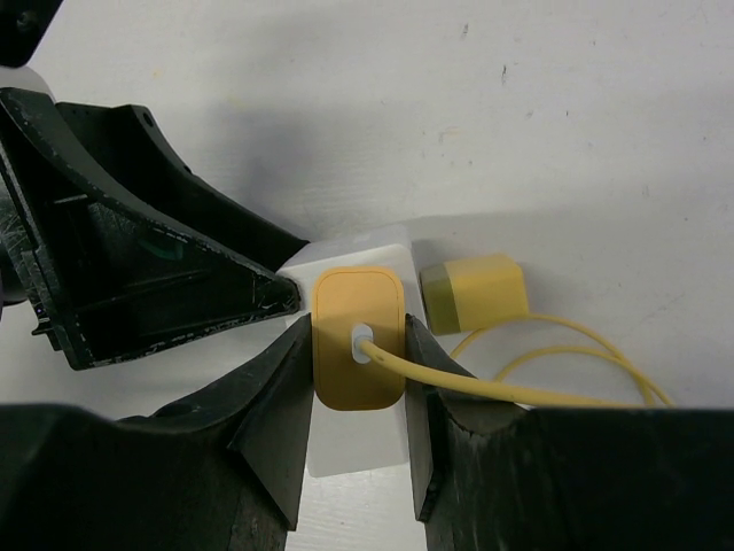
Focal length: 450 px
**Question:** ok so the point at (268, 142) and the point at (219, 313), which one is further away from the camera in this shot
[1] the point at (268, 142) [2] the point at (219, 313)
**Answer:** [1] the point at (268, 142)

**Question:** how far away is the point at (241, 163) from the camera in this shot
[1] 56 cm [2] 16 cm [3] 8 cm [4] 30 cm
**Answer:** [4] 30 cm

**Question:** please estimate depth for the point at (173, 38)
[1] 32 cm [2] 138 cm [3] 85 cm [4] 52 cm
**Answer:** [1] 32 cm

